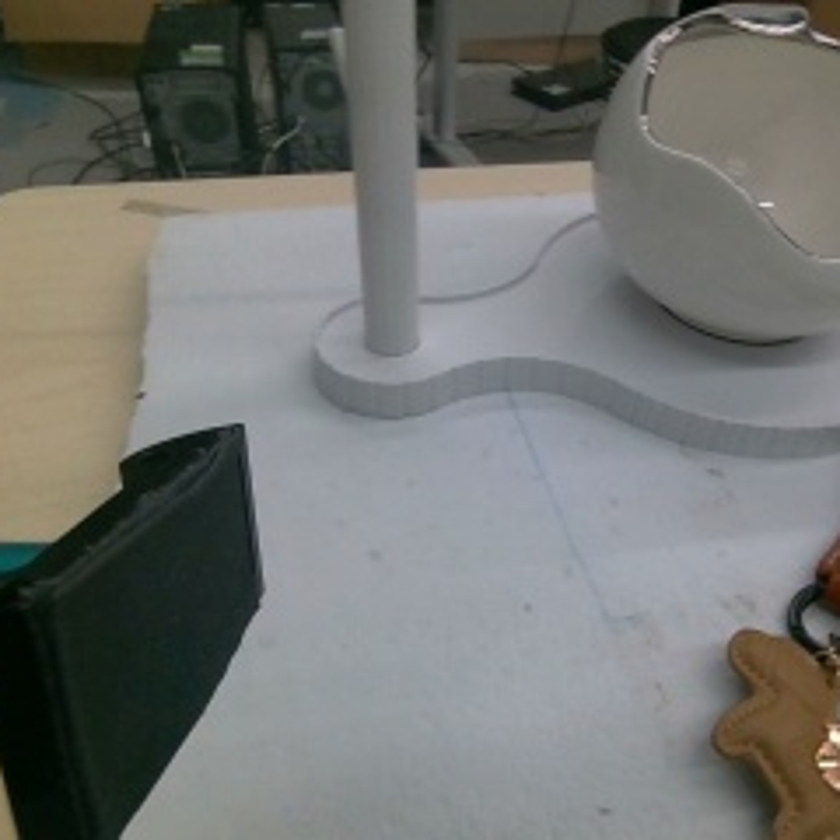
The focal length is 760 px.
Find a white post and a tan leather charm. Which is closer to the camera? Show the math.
White post: pixel (386, 218), depth ≈ 24.8 cm
Tan leather charm: pixel (785, 733), depth ≈ 19.0 cm
Depths: 19.0 < 24.8
Closer: tan leather charm
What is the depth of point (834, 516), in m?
0.261
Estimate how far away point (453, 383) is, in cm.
28.3
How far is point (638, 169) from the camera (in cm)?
26.2
